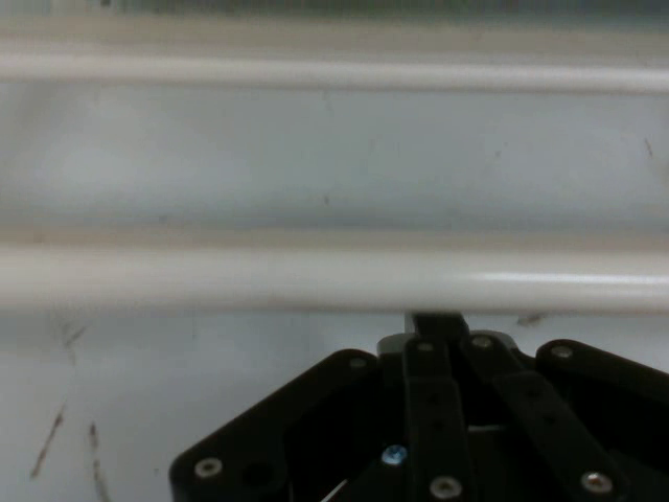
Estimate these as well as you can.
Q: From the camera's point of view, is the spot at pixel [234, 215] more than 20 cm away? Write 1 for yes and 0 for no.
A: 1
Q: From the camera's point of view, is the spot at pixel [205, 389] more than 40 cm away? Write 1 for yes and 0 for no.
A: 0
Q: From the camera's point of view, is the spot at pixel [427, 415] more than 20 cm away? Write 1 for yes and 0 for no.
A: 0
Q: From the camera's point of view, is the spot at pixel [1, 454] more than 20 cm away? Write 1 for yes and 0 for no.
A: 1
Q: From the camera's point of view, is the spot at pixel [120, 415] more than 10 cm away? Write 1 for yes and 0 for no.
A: 1
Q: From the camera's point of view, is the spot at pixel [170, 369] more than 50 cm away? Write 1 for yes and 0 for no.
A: 0
